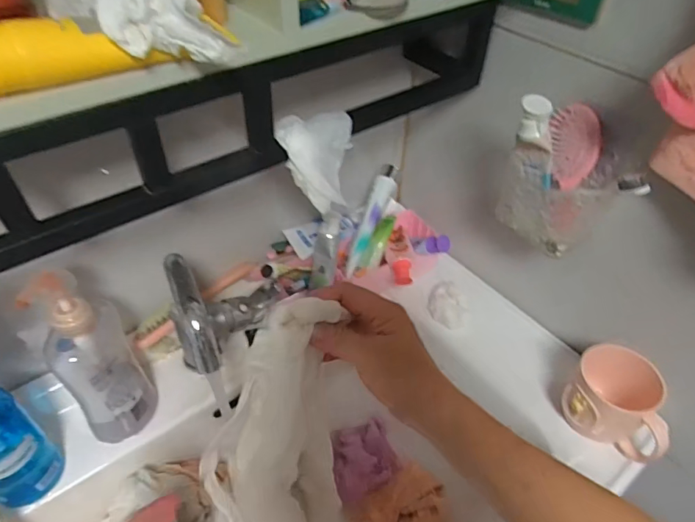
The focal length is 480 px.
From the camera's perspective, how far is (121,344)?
50.8 centimetres

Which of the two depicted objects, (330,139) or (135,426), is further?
(135,426)

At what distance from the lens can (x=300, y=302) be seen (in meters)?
0.322

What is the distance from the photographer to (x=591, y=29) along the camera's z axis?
442mm

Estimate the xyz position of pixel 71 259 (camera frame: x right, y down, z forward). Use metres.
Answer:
(-0.297, -0.002, 0.517)

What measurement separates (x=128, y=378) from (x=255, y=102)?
1.065 feet

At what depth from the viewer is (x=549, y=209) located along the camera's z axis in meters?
0.486

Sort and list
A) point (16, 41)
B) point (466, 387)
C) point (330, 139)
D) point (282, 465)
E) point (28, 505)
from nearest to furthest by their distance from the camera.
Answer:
point (16, 41), point (282, 465), point (330, 139), point (28, 505), point (466, 387)

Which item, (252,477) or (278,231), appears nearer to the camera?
(252,477)

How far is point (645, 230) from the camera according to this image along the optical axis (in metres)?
0.510

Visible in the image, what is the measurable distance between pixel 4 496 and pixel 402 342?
457 millimetres

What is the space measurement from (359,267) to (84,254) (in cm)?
34.1

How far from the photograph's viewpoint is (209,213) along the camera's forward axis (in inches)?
24.82

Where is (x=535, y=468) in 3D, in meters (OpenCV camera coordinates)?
(0.117, 0.129, 0.297)

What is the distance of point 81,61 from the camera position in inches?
11.91

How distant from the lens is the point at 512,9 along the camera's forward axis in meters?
0.493

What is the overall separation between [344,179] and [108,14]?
18.71 inches

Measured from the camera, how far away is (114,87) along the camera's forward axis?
1.052 ft

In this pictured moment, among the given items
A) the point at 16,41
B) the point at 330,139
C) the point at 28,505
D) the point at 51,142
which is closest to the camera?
the point at 16,41

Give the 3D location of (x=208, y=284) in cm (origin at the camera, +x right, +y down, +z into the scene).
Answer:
(-18.7, 3.2, 64.5)

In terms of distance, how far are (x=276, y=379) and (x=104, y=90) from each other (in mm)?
225

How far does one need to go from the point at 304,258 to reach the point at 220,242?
4.61 inches

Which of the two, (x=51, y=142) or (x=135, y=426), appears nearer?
(x=51, y=142)
